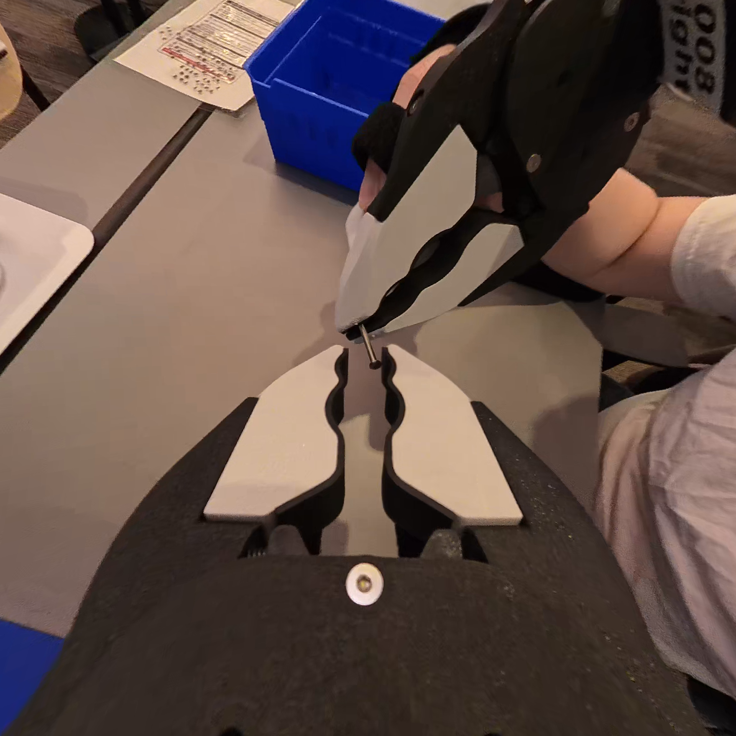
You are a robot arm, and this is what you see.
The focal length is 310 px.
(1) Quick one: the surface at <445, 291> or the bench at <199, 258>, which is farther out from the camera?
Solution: The bench at <199, 258> is deeper.
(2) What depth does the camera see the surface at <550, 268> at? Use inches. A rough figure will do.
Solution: That's 15 in.
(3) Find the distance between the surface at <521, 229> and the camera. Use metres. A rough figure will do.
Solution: It's about 0.14 m away.
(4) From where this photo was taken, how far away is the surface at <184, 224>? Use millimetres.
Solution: About 362 mm.
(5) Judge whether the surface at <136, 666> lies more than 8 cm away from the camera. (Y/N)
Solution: N
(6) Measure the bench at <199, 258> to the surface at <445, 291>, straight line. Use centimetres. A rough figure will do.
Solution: Just about 32 cm.
